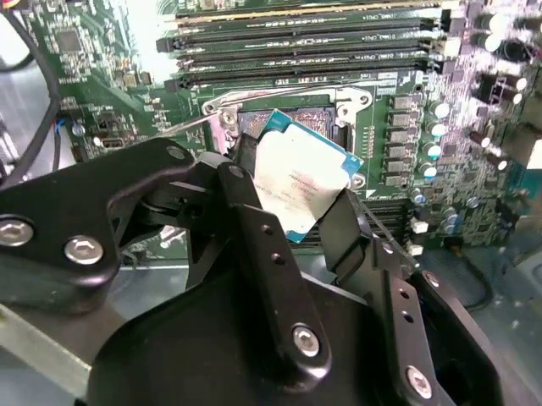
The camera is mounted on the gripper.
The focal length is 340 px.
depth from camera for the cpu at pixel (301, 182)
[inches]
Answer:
6.0
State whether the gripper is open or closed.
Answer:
The gripper is partly closed, with its fingers around a chip.
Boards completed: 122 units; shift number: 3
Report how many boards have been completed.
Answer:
122 units have been completed.
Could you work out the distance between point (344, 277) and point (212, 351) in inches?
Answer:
2.9
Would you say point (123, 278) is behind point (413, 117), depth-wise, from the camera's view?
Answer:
yes
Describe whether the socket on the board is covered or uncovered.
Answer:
The socket is uncovered, with its contact area partly visible.
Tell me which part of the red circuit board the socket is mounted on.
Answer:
The circuit board is green, not red, and the socket sits between the groups of long black slots.
